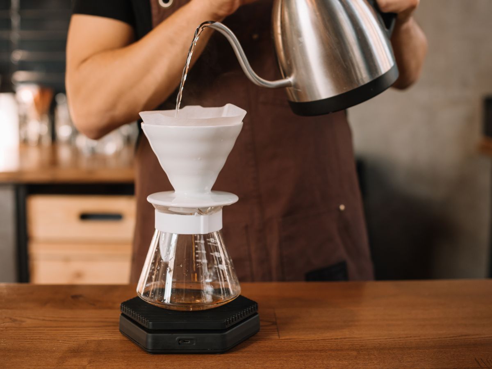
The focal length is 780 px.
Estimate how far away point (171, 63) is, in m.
1.08
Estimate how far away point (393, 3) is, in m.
1.03
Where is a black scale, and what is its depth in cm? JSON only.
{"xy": [188, 326], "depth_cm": 88.3}
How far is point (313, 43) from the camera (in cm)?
98.4
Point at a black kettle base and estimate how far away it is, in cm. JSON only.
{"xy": [347, 96], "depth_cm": 97.5}
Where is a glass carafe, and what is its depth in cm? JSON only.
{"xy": [187, 261], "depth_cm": 91.7}
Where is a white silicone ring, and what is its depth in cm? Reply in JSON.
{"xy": [188, 223], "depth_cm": 89.3}
